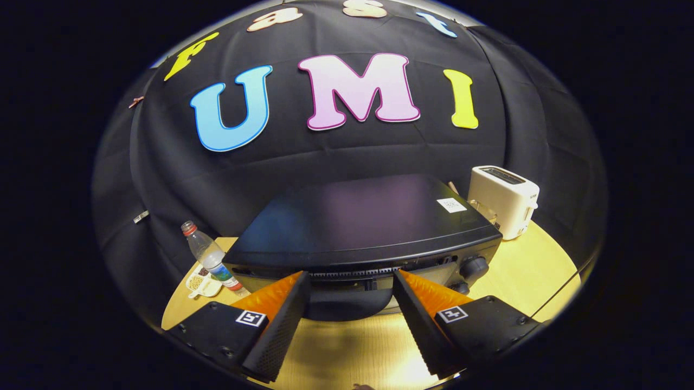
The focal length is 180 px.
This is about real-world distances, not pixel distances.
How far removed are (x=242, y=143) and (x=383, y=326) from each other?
2.083 ft

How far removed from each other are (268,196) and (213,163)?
0.247 m

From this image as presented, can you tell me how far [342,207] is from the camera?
24.0 centimetres

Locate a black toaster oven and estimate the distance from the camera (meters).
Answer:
(360, 227), 0.192 meters

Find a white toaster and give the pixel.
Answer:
[504, 197]

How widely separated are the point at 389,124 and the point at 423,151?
0.512 feet

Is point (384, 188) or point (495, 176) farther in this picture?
point (495, 176)

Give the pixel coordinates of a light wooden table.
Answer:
[520, 271]

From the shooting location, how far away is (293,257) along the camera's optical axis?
159mm

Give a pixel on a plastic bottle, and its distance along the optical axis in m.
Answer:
[209, 254], 0.229 m

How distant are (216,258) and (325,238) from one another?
9.43 inches

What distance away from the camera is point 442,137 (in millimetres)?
525

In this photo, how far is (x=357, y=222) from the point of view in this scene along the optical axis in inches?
7.95

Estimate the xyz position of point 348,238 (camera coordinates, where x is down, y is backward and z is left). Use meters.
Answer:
(0.042, -0.179, 0.003)

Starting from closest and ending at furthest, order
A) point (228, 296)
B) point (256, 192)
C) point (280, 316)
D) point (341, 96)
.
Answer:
point (280, 316) < point (228, 296) < point (341, 96) < point (256, 192)

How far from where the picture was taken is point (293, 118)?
447mm

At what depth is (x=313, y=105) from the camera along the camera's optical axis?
43.7cm

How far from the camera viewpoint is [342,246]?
0.551ft

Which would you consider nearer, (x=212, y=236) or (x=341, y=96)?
(x=341, y=96)

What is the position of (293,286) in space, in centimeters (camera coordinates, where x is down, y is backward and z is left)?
(7.1, -11.1, 4.2)

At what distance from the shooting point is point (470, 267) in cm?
15.7
